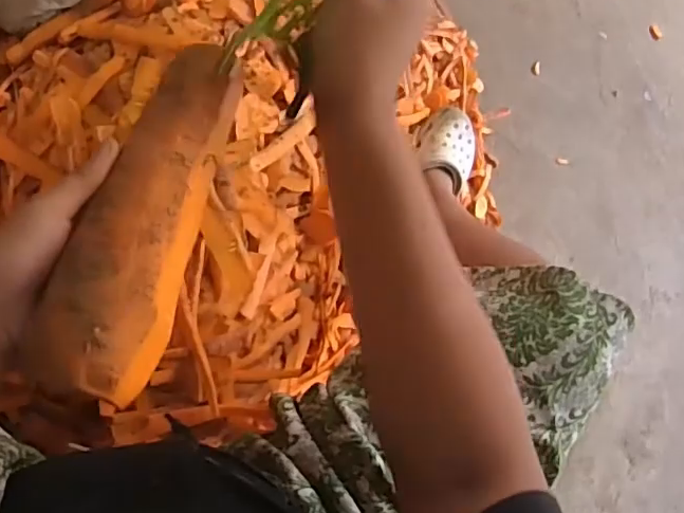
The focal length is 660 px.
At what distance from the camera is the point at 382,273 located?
333mm

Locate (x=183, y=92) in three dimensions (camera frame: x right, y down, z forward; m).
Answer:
(-0.081, -0.085, 0.323)

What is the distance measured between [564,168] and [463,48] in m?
0.299

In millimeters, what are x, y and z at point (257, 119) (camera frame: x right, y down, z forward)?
(-79, -129, 605)

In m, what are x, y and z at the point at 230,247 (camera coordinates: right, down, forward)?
(-0.096, -0.008, 0.558)

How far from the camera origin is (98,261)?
278 mm

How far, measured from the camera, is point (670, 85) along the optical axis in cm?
132.0

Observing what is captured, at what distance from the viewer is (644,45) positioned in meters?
1.299

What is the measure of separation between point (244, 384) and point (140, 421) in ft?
0.317

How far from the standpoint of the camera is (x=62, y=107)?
0.587 metres

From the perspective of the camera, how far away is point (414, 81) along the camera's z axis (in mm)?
857

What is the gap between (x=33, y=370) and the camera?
272 millimetres

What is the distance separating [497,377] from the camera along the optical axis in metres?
0.329

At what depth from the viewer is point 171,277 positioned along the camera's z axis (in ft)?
0.956
